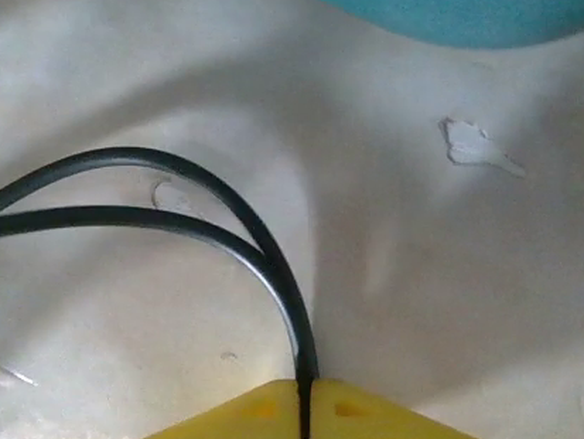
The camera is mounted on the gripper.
How far is the spot at (308, 128) from where the picture was taken? No need to be exact. Answer in a sentence. -> Its depth is about 0.10 m.
Ranking the spot at (209, 418) and the spot at (58, 308) by distance from the camera, which comes out farther? Answer in a sentence. -> That's the spot at (58, 308).
Compared with the spot at (523, 111), is the spot at (207, 431) farther from the camera? -> No
Range to the spot at (345, 203)? No need to be exact. Tell me briefly. -> 0.10 m from the camera.
